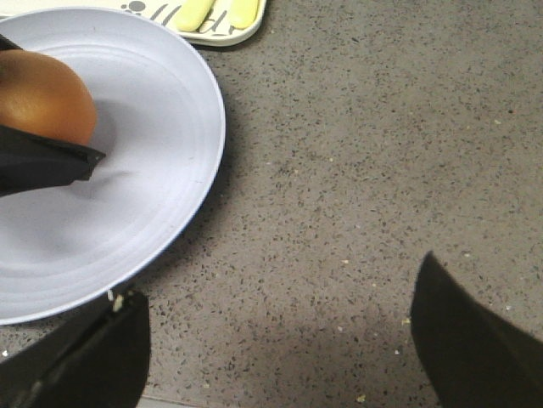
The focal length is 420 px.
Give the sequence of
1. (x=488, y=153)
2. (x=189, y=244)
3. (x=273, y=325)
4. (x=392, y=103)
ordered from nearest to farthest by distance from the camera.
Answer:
(x=273, y=325), (x=189, y=244), (x=488, y=153), (x=392, y=103)

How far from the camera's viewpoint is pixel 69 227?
258 mm

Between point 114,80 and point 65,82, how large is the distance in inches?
3.00

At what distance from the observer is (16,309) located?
8.42 inches

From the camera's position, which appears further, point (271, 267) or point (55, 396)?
point (271, 267)

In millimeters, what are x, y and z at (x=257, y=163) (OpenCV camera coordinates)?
(-8, -21, 280)

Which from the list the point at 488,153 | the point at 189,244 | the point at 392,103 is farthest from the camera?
the point at 392,103

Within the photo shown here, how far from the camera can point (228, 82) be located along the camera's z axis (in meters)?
0.314

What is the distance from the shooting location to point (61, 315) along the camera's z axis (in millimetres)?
235

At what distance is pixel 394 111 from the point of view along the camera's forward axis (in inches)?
11.81

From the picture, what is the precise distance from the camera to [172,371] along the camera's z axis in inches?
8.65

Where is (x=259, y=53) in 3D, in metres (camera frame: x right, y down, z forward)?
(-0.008, -0.109, 0.328)

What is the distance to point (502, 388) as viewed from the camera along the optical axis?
0.236ft

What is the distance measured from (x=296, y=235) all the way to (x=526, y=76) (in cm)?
21.8

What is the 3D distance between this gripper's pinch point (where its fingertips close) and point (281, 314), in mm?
121

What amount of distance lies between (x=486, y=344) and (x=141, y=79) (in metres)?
0.285

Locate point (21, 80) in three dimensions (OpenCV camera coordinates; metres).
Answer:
(-0.128, -0.059, 0.218)

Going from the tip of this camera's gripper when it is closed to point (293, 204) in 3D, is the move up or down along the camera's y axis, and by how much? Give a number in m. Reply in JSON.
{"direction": "up", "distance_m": 0.025}

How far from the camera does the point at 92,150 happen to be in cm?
23.1

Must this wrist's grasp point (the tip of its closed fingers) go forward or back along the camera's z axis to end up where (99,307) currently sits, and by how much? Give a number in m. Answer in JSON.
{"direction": "back", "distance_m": 0.019}

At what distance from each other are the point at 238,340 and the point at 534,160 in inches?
8.82

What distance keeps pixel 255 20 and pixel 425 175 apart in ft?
0.573

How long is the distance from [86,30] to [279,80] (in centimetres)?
14.7

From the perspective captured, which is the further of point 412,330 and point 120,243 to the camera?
point 120,243

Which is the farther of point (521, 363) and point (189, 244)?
point (189, 244)

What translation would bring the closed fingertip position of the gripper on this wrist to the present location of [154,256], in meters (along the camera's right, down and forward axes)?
(-0.062, 0.000, 0.100)

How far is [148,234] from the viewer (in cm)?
24.4
